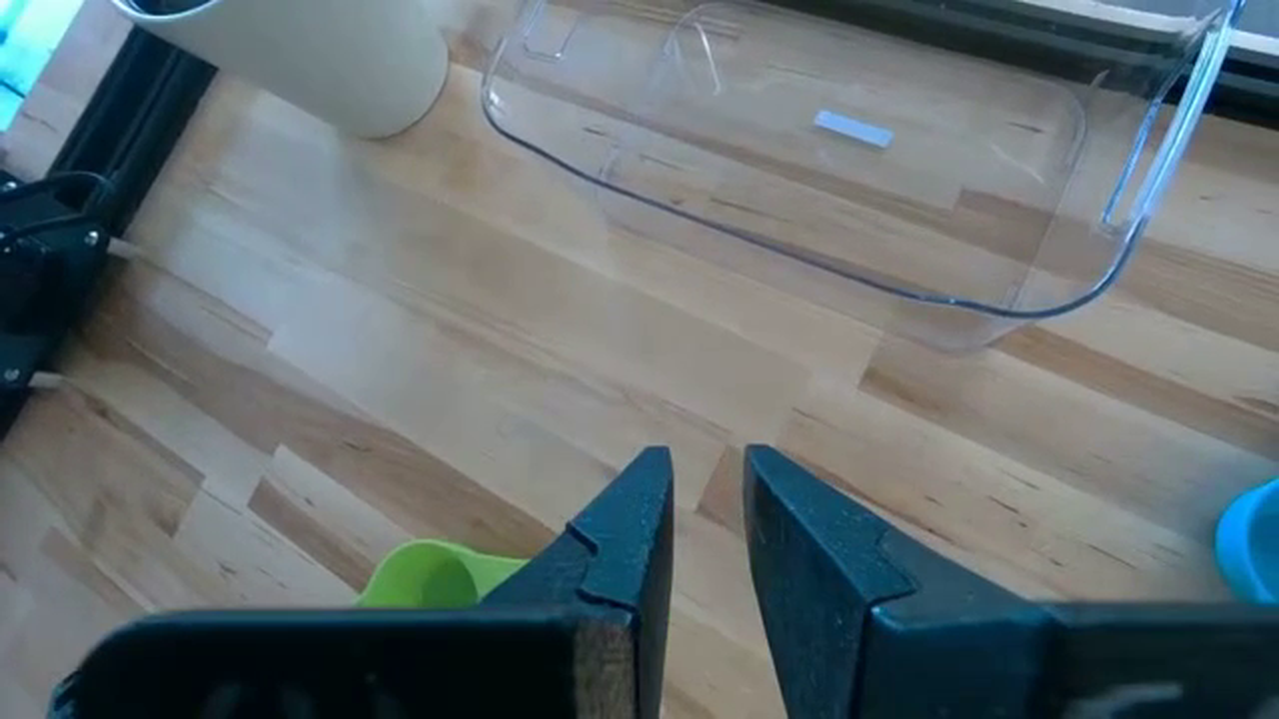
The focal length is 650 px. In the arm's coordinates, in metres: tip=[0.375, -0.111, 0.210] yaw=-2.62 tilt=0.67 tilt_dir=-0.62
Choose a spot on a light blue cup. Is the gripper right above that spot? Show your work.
Light blue cup: at (1242, 550)
Going straight down, the gripper lands at: (816, 501)
Gap right in the image ≈ 0.155 m
Gap up in the image ≈ -0.019 m
Image right, in the arm's axes = (cos(yaw), sin(yaw)) = (cos(-2.62), sin(-2.62)) = (-0.867, -0.498)
Image up, in the arm's axes = (-sin(yaw), cos(yaw)) = (0.498, -0.867)
Move = gap right · image right + gap up · image up = 0.155 · (-0.867, -0.498) + (-0.019) · (0.498, -0.867) = (-0.144, -0.061) m
Target = tip + move = (0.375, -0.111) + (-0.144, -0.061) = (0.231, -0.172) m
Length of the move = √((-0.144)² + (-0.061)²) = 0.156 m
Lined up (within 0.02 m)? 0.156 ≥ 0.02, so no
